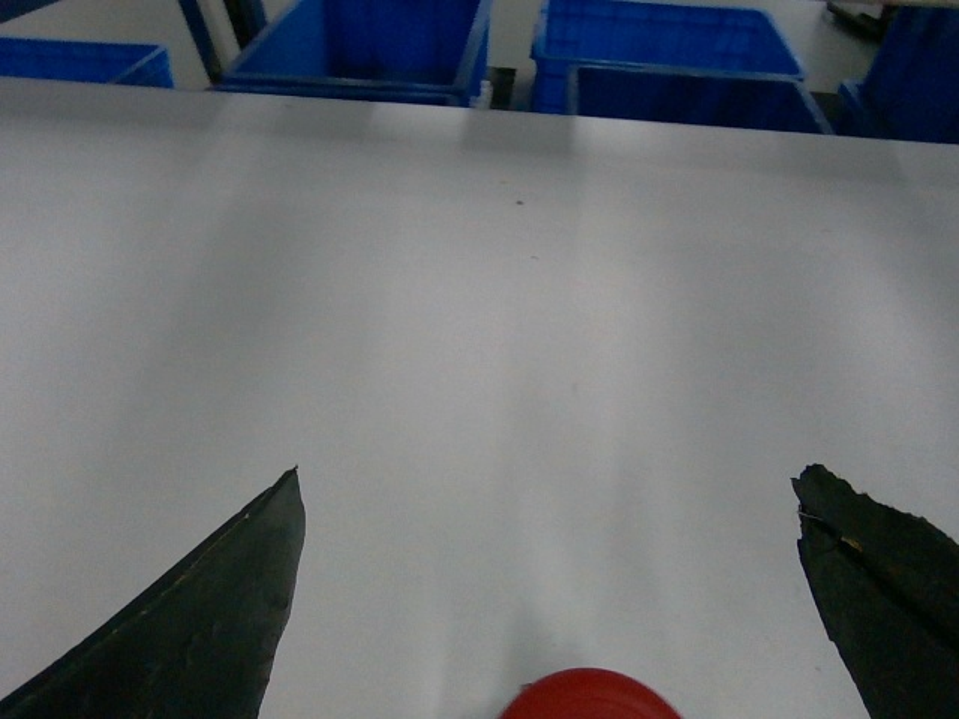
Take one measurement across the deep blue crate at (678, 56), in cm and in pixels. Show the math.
Actual size ≈ 42.2 cm
Edge pixels: (532, 56), (796, 56)
Apparent size = 796 − 532 = 264 px
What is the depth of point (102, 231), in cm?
27.0
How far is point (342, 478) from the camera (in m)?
0.200
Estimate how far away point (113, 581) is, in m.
0.183
